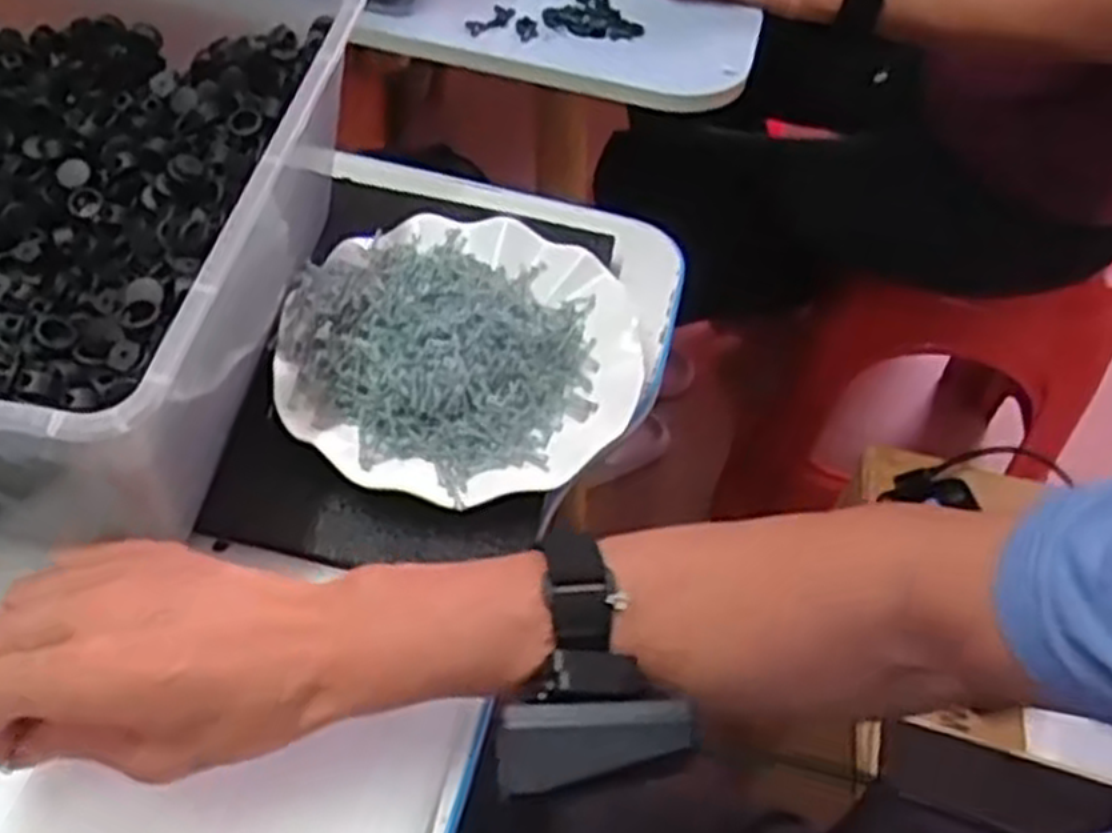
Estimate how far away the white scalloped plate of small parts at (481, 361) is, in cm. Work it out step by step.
Endpoints: (272, 361), (644, 361)
True size ≈ 19.3 cm
Size in the image = 644 - 272 = 372 px
Focal length ≈ 1050 px
Depth = focal length · true size / size in the image = 1050 · 19.3 / 372 = 54.5 cm
